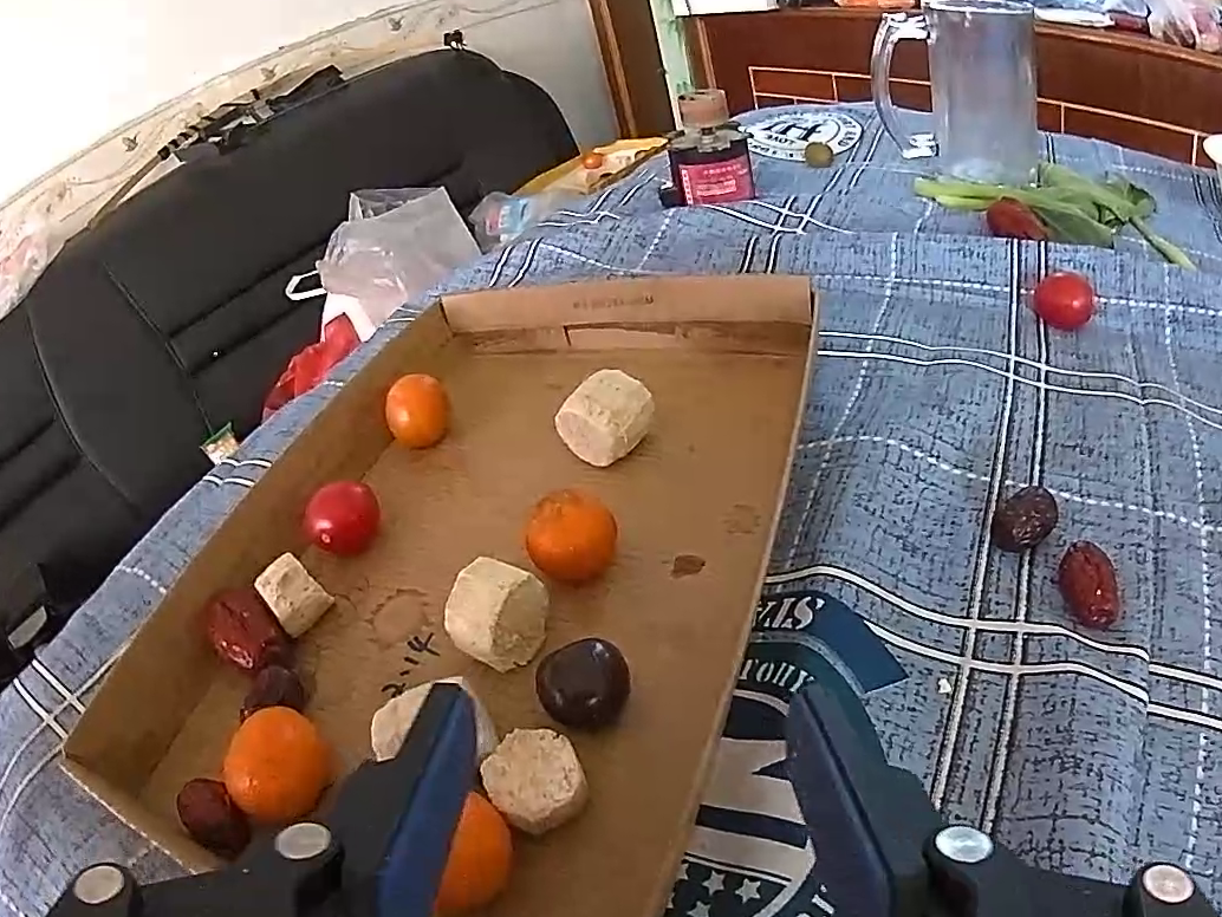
The way the dark fruit at <582, 685> must go, vertically in the frame, to land at the tomato at <345, 514> is up.
In this photo, the way the dark fruit at <582, 685> must go, left or right, to reach the tomato at <345, 514> is left.
